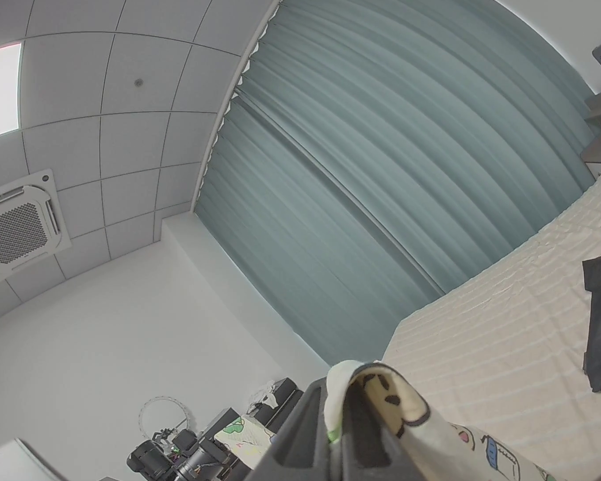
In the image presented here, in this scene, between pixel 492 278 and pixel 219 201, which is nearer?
pixel 492 278

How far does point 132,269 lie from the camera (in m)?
2.507

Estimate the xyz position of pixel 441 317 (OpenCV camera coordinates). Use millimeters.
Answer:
(762, 414, 1053)

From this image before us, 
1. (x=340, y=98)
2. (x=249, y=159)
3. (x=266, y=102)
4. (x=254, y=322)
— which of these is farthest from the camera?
(x=254, y=322)

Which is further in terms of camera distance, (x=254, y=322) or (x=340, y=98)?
(x=254, y=322)

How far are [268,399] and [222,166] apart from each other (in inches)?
97.63

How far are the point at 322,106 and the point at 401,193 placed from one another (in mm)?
875

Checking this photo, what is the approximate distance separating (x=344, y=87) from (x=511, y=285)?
1.595 m

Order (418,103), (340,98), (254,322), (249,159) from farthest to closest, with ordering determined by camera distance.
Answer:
(254,322) → (249,159) → (340,98) → (418,103)

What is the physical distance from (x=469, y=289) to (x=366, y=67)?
5.109 feet

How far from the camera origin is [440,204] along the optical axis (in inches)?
52.14

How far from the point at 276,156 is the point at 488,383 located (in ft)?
6.753

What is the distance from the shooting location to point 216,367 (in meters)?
2.214

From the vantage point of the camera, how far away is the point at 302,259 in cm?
216.0

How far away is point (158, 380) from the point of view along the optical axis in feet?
6.203

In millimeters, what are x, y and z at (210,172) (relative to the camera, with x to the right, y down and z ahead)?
(-1067, -802, 2615)

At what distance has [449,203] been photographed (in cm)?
128.9

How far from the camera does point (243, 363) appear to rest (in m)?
2.356

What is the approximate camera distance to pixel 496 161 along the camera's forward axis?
1041 millimetres

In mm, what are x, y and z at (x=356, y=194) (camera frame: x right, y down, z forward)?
(410, -343, 1660)

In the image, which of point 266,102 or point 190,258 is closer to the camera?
point 266,102

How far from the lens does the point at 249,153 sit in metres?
2.160

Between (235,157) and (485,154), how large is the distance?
2.168 meters
